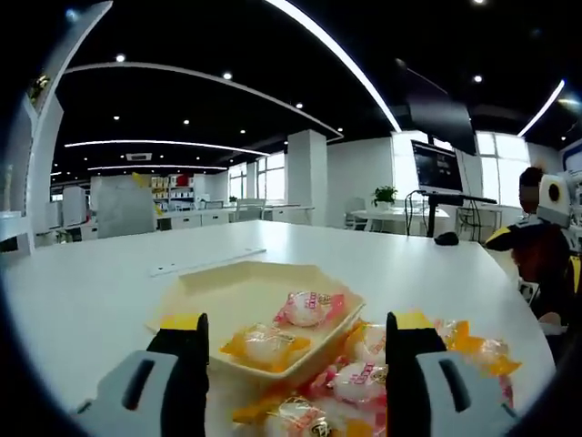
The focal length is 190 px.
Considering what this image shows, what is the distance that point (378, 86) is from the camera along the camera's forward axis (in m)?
2.31

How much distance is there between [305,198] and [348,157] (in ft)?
5.82

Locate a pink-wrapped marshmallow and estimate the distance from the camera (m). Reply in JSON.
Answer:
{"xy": [307, 308], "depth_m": 0.164}

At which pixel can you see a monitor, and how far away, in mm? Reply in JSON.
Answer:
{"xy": [435, 168], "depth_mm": 718}

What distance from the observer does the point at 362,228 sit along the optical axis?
231.1cm

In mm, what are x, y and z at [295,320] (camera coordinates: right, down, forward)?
(-2, 88, 159)

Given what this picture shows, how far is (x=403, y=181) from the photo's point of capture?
12.886ft

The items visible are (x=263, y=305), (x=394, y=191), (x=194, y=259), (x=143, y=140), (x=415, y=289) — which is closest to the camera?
(x=263, y=305)

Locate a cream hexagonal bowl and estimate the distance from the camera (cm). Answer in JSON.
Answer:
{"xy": [195, 296], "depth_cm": 20.5}

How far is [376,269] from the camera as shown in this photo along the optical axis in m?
0.33

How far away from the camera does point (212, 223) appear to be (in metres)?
2.25

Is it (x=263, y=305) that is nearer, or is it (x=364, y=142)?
(x=263, y=305)

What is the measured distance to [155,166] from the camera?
4823 mm

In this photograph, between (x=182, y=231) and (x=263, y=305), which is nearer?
(x=263, y=305)

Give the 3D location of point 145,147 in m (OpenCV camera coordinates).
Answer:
(-4.438, -2.188, 4.023)

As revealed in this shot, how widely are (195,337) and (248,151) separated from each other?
5.64 meters

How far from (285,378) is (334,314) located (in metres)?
0.08

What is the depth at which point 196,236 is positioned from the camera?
653 millimetres

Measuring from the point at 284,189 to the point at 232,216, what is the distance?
8.808 ft

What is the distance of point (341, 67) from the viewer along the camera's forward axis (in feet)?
6.95
